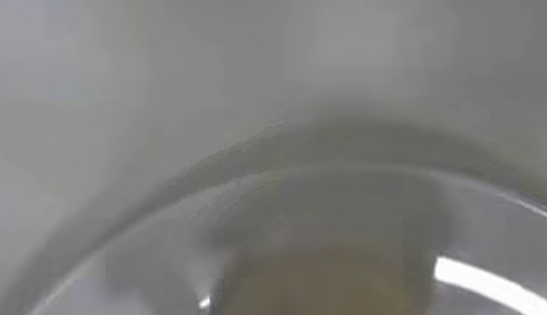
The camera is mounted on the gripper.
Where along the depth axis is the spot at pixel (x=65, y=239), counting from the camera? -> 24.3 cm
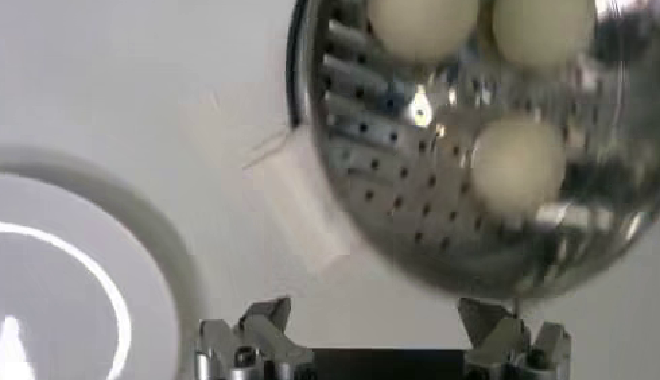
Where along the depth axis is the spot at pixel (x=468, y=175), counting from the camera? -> 35.0 cm
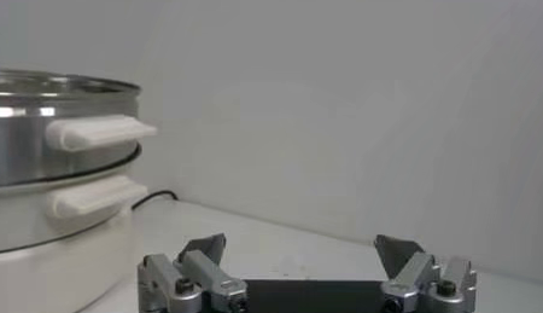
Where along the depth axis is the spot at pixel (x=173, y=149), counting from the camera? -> 73.1 cm
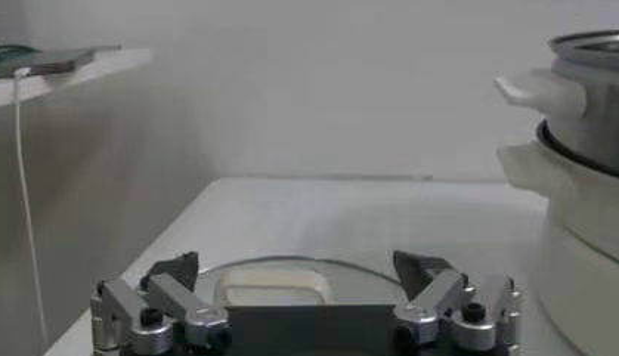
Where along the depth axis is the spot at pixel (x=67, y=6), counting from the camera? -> 71.6 cm
